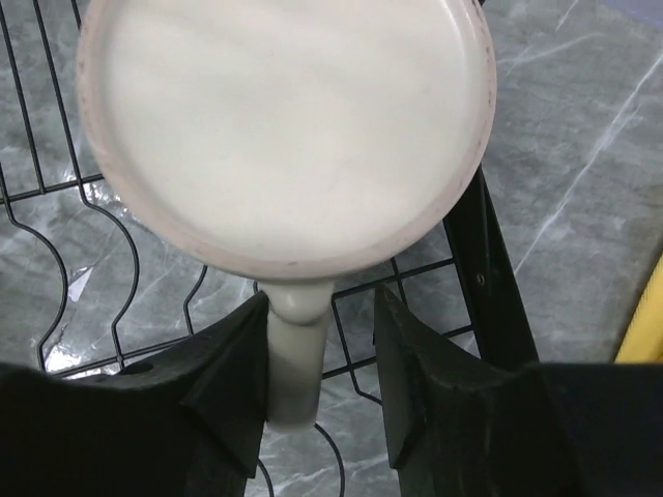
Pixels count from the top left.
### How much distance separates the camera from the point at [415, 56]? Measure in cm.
10.0 centimeters

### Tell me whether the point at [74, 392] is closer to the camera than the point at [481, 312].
yep

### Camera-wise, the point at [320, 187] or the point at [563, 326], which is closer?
the point at [320, 187]

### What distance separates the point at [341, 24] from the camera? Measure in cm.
9.9 centimeters

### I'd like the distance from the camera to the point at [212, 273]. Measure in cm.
22.1 centimeters

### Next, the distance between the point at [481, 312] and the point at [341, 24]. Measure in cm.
15.9 centimeters

